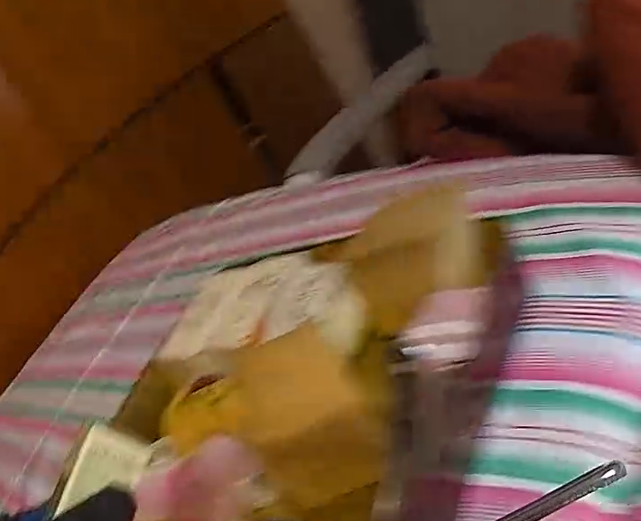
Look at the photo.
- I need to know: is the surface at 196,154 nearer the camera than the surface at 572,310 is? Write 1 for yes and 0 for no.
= 0
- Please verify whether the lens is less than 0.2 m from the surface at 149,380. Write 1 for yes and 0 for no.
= 0
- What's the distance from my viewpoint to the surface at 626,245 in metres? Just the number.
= 0.344
